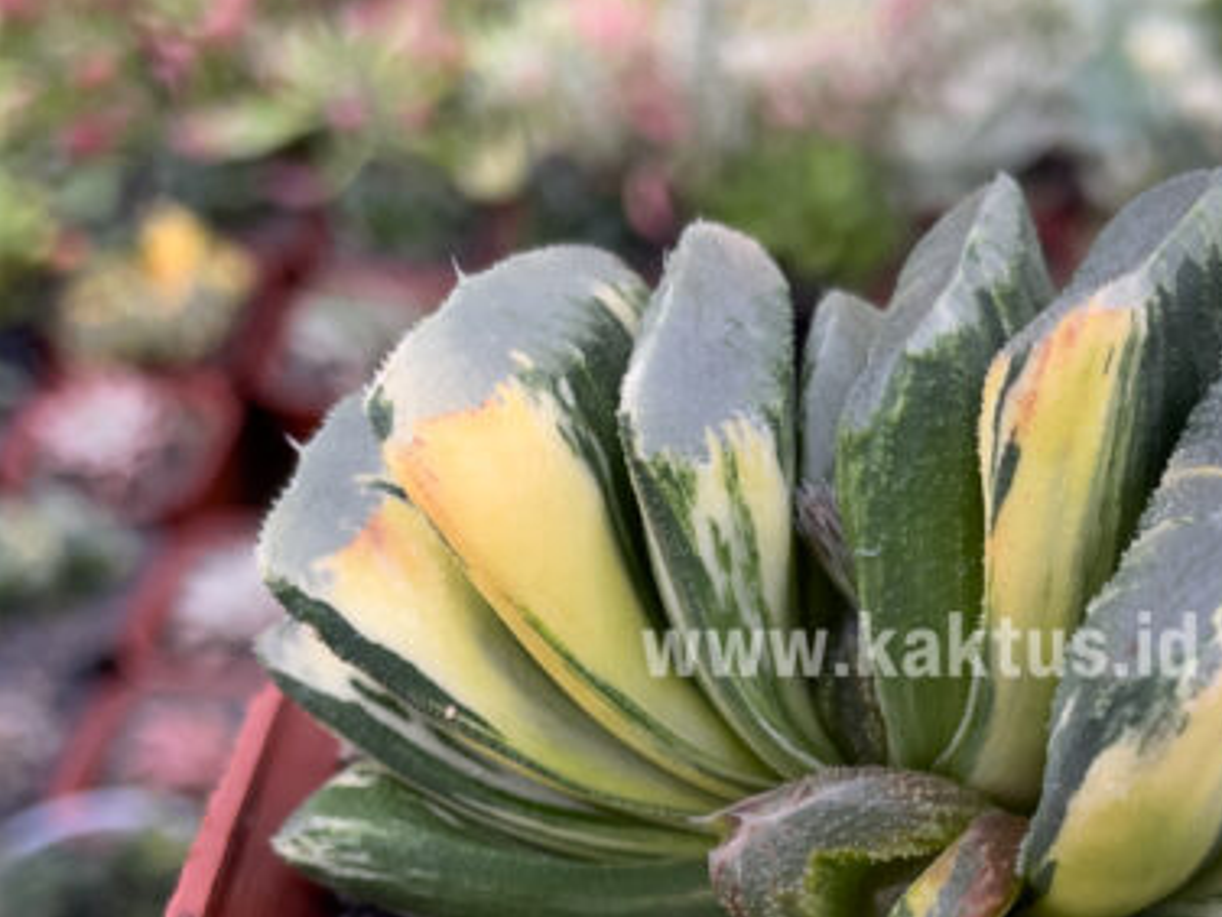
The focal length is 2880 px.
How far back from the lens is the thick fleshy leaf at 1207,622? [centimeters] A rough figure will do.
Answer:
The camera is 13 cm from the thick fleshy leaf at 1207,622.
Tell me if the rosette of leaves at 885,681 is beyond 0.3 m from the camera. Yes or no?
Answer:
No.
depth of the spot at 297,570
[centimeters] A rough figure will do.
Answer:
15 cm, roughly.
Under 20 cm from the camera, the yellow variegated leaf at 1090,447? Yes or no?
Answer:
Yes.
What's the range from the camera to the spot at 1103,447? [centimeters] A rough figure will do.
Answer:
14 cm from the camera.
